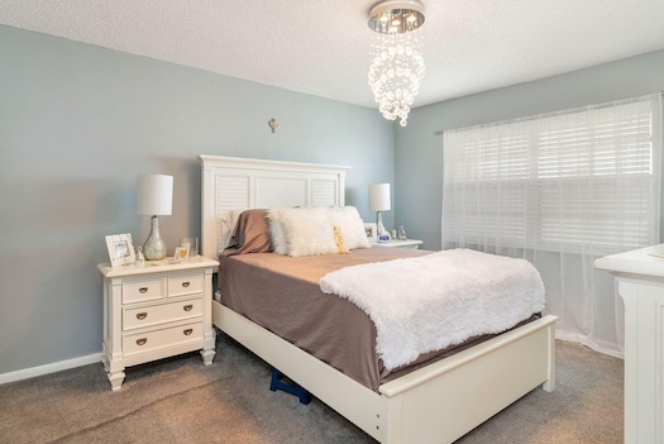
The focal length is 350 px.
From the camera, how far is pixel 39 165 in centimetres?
243

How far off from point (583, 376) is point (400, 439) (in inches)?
71.9

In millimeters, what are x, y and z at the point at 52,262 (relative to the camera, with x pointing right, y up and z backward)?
(-2037, -290, -2503)

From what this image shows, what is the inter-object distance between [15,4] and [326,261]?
8.47 ft

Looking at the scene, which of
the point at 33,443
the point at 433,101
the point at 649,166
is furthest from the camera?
the point at 433,101

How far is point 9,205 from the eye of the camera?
2.34 meters

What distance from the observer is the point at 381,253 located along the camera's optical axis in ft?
9.72

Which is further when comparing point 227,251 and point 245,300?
point 227,251

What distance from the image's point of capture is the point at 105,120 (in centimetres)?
266

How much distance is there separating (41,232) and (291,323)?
1967mm

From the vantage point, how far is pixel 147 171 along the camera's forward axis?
113 inches

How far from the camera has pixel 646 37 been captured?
2.52m

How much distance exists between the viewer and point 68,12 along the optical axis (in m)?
2.13

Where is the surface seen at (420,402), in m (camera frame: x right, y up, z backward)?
(0.39, -0.80, -1.60)

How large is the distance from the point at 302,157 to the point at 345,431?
269cm

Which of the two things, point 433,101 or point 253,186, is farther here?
point 433,101

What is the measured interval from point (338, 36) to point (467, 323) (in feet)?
6.91

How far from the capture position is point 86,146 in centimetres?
259

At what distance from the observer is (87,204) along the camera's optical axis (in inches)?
103

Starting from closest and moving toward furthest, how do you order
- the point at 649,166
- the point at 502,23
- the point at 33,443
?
the point at 33,443 < the point at 502,23 < the point at 649,166

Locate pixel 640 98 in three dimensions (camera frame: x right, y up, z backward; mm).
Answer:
(2472, 1000, -2797)

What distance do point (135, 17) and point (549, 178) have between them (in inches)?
144

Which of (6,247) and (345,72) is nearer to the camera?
(6,247)
